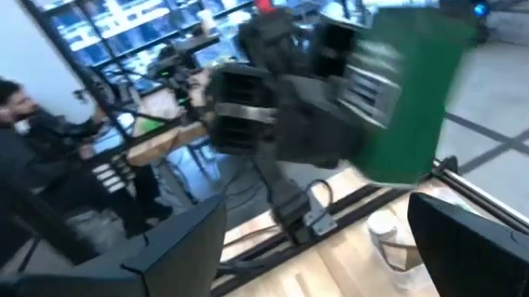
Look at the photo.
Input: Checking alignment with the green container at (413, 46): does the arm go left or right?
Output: right
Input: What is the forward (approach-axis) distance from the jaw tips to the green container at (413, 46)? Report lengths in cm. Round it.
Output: 3
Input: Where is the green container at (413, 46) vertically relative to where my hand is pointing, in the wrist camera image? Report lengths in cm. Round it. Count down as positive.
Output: -6
